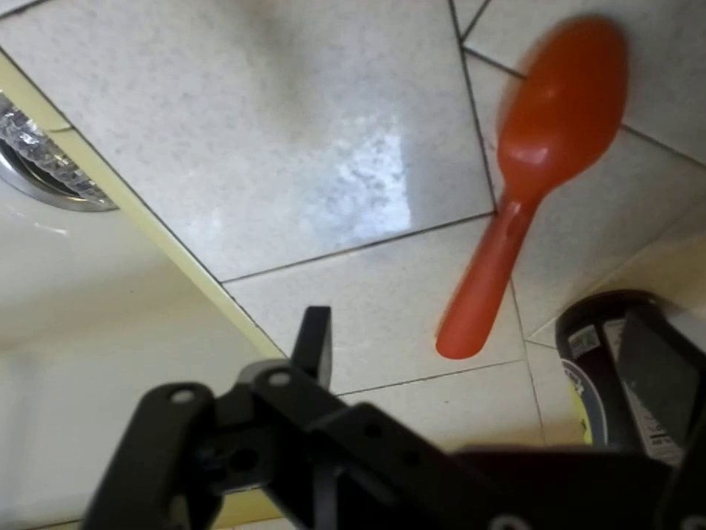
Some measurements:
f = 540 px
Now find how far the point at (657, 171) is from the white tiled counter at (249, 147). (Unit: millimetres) Roughly 130 millimetres in a straight line.
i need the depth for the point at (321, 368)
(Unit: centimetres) It's roughly 13.0 centimetres from the lens.
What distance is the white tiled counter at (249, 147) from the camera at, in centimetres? About 15.9 centimetres from the camera.
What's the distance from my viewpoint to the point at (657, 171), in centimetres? About 17.3 centimetres from the camera.
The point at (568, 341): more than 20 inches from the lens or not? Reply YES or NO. NO
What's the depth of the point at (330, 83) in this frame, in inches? About 5.7 inches.
